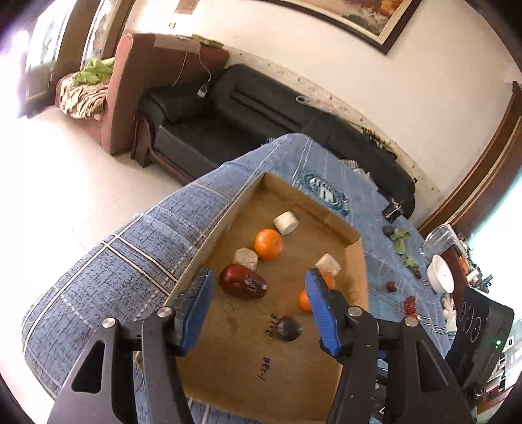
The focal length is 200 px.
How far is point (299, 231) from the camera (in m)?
0.301
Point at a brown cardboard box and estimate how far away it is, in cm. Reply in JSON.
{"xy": [222, 374], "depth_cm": 12.9}
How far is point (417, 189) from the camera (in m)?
1.339
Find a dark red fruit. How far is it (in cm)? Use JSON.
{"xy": [390, 286], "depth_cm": 31.9}
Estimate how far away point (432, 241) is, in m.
0.539
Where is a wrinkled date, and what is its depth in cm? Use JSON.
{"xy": [238, 281], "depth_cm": 17.2}
